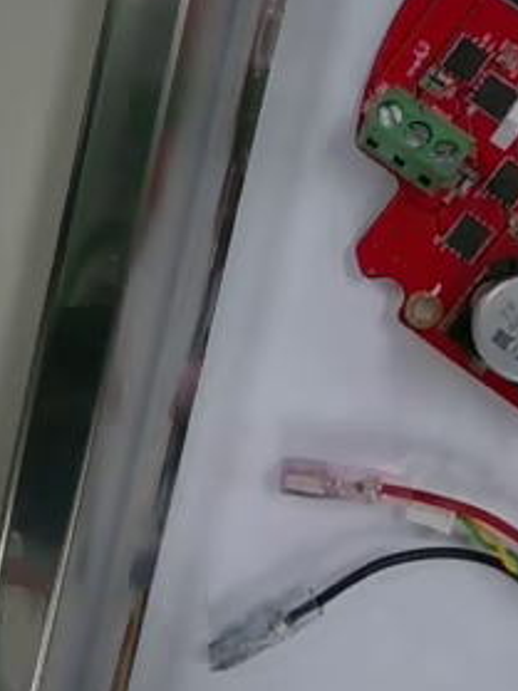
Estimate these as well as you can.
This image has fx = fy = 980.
Q1. Identify whichever of the spot at (189, 33) and the spot at (494, 159) lies farther from the camera.
A1. spot at (494, 159)

Q2. Which one is less deep in the scene, the spot at (494, 486) or the metal tray near (132, 219)?
A2. metal tray near (132, 219)

Q3. What's the spatial distance between the spot at (494, 486) and the metal tray near (132, 219)? Answer in centimeters. Round it. Leave out the unit.
A3. 8

Q4. What's the z-distance of the spot at (197, 526) from the camera? Answer in centimeters. Round it. Leave out the unit.
A4. 18

Q5. Which one is more in the foreground, the spot at (482, 573) or the spot at (514, 288)?
A5. spot at (514, 288)

Q6. How far is the spot at (360, 325) from me, looking through this camera? Answer in centimeters. Round it. Leave out the unit.
A6. 17

